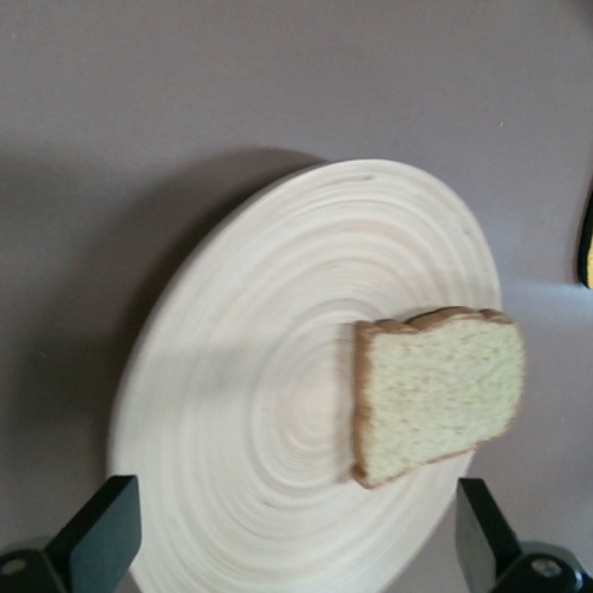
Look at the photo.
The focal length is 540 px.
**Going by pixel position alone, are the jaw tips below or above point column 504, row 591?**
In the photo, the jaw tips are above point column 504, row 591.

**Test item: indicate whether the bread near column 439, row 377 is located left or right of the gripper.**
To line up with the bread near column 439, row 377, the gripper must shift right.

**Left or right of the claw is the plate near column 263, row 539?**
From the hand's current position, the plate is to the left.

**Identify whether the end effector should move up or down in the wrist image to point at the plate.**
For pointing at the plate, the required shift in the wrist image is down.

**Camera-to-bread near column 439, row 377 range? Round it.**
The distance between the lens and the bread near column 439, row 377 is 38 cm.

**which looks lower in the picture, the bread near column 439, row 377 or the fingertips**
In the picture, the fingertips appear lower than the bread near column 439, row 377.

